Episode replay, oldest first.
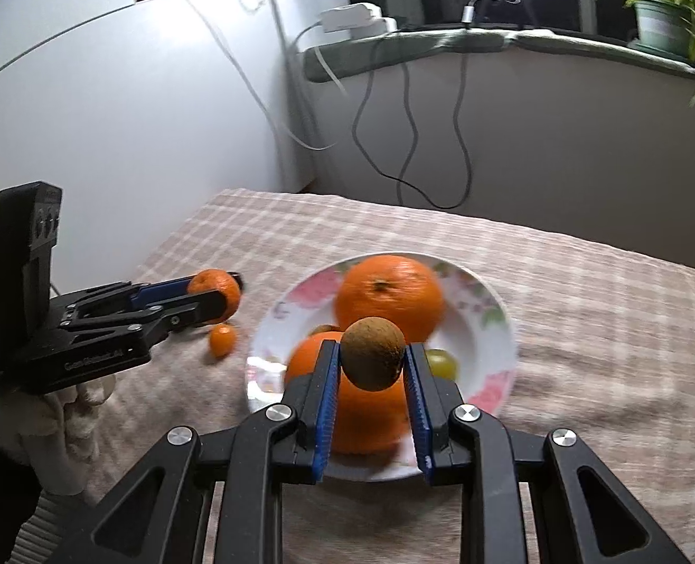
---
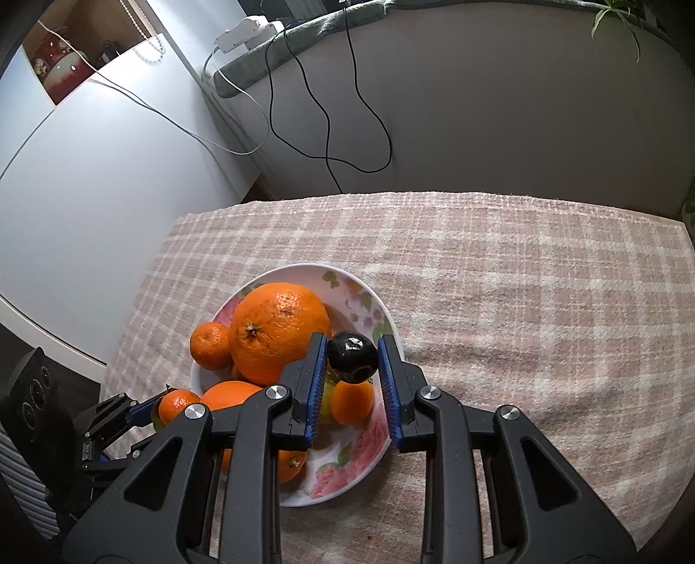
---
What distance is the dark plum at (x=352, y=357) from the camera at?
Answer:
11.3 cm
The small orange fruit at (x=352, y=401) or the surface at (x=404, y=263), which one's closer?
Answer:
the small orange fruit at (x=352, y=401)
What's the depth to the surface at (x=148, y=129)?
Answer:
37.9 cm
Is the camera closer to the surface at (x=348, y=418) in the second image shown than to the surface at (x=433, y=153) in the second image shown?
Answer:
yes
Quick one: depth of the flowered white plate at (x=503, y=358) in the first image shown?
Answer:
17.6 cm
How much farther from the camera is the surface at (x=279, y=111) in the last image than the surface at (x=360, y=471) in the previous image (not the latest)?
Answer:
32.8 cm
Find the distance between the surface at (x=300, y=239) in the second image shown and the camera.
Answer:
27.8 cm
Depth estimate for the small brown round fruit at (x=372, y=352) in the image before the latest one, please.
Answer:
11.1 cm
